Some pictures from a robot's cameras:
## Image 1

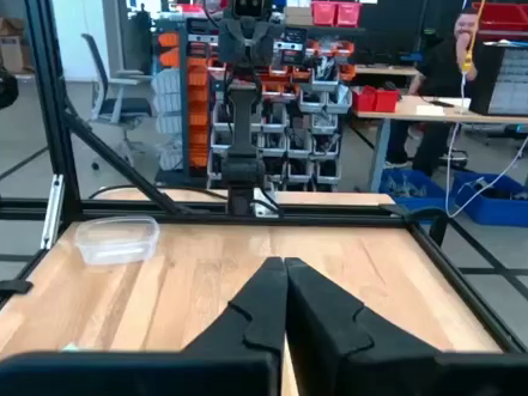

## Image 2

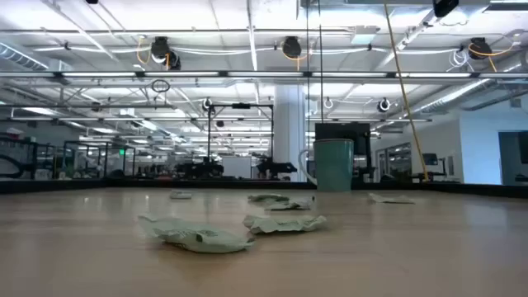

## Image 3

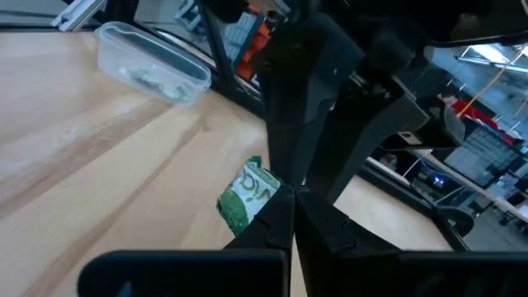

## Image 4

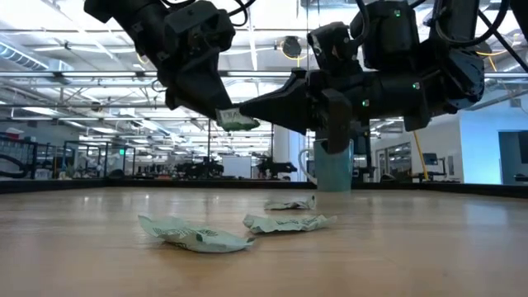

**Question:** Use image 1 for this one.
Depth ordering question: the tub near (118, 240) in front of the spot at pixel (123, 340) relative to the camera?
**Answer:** No

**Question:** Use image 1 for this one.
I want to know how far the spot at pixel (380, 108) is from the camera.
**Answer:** Roughly 2.23 metres

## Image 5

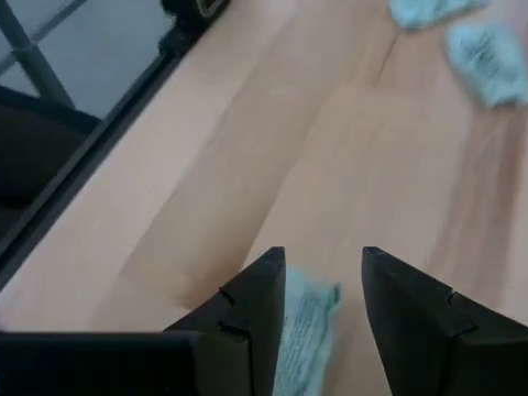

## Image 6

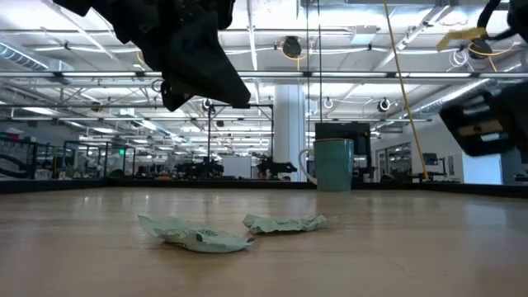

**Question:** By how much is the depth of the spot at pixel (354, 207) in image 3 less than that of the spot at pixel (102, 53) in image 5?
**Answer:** 1.08 metres

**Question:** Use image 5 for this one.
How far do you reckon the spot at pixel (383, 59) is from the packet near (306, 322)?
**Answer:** Roughly 0.15 metres

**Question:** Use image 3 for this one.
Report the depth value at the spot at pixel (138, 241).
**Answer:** Roughly 0.18 metres

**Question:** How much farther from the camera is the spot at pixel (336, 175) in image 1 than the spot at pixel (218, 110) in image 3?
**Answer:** 2.00 metres

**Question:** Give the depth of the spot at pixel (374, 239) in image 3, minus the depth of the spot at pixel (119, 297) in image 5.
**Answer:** -0.08 metres

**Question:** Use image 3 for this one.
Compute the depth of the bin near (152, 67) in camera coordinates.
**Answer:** Roughly 0.32 metres

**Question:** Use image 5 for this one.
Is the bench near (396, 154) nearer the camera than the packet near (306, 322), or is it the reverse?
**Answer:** The packet

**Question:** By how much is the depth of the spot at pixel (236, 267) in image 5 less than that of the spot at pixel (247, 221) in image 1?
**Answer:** 0.67 metres

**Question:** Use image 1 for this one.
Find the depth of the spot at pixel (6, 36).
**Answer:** Roughly 4.94 metres

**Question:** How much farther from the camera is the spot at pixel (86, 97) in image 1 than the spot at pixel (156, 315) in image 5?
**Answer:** 3.59 metres

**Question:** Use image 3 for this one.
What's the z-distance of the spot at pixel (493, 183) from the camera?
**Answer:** Roughly 2.08 metres

